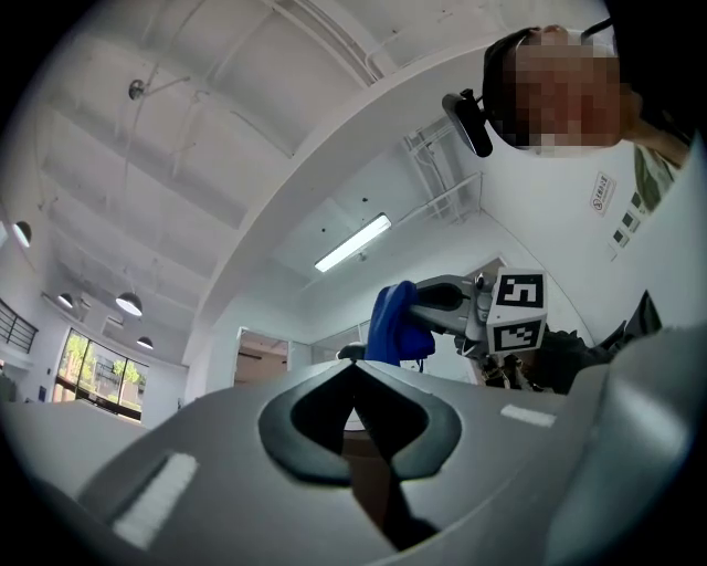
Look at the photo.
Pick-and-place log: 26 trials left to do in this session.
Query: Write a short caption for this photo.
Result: A fisheye view past a gripper's dark fingers into a bright white room with a person leaning in at the upper right.
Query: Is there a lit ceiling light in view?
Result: Yes, there is.
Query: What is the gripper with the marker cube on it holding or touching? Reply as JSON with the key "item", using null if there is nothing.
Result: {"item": "blue object"}
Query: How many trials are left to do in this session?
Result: 26 trials
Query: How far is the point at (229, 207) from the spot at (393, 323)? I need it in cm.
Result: About 265cm apart.
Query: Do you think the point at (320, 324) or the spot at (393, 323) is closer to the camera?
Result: the spot at (393, 323)
